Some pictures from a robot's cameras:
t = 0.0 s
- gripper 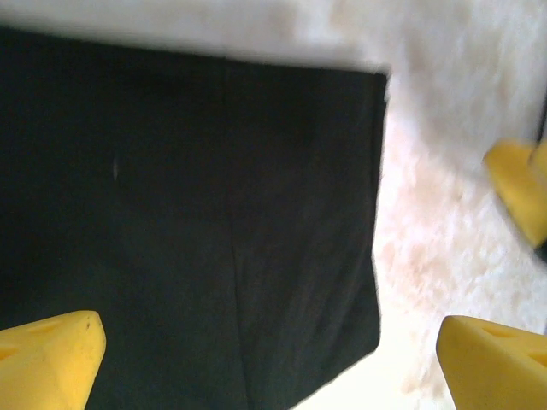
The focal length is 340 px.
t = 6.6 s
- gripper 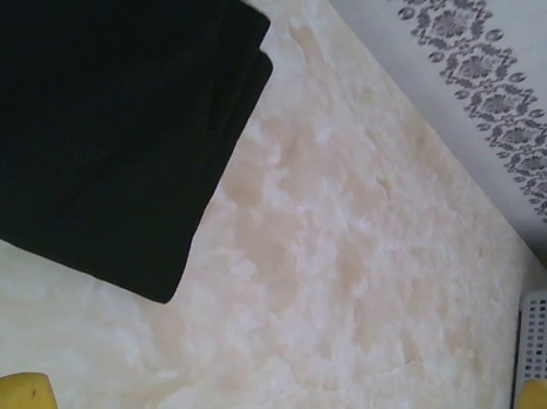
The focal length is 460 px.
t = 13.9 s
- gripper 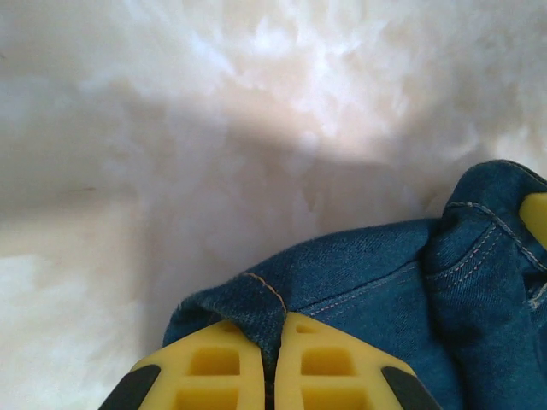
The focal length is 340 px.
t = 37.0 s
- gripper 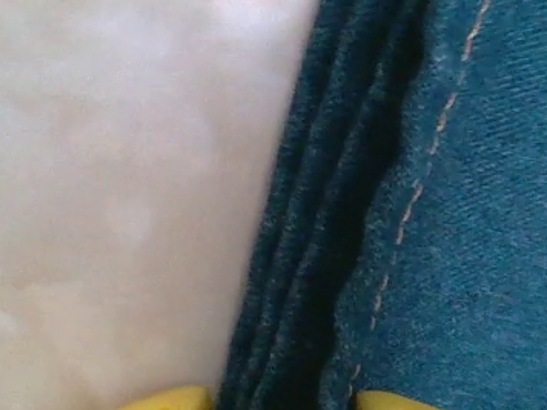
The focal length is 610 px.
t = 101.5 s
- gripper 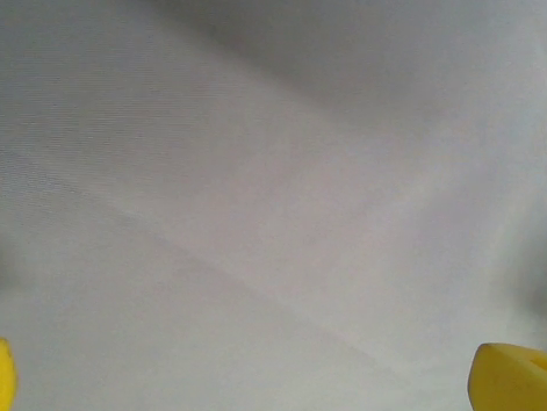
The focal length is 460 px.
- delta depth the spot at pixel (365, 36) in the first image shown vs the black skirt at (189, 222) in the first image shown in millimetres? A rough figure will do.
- Close to 64 millimetres.
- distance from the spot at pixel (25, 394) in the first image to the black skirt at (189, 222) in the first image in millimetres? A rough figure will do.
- Roughly 103 millimetres in a straight line.
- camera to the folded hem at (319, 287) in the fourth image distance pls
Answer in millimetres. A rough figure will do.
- Estimated at 90 millimetres.
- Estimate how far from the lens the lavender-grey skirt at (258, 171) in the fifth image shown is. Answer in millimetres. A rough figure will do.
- Approximately 136 millimetres.
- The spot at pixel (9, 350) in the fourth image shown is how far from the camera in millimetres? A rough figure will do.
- That's 78 millimetres.
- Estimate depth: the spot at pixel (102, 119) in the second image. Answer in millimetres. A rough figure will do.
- Its depth is about 228 millimetres.
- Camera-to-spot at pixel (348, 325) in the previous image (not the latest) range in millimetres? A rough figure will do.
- 91 millimetres.
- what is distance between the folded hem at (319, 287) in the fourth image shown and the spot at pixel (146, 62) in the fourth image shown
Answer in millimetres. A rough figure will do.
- Roughly 41 millimetres in a straight line.
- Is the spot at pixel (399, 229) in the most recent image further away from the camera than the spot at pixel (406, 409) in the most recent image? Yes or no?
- No.
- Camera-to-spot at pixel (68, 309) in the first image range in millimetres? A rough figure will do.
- Close to 136 millimetres.
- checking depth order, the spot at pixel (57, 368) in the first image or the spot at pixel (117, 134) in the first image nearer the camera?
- the spot at pixel (57, 368) in the first image
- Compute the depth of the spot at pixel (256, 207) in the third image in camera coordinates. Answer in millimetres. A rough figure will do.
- 162 millimetres.
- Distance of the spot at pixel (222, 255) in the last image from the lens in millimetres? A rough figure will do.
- The camera is 142 millimetres from the spot at pixel (222, 255) in the last image.
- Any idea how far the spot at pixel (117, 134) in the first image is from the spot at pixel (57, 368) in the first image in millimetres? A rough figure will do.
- approx 97 millimetres
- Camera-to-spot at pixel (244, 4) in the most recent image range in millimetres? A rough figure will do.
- Approximately 111 millimetres.
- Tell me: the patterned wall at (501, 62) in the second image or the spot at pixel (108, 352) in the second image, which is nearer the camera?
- The spot at pixel (108, 352) in the second image is closest.
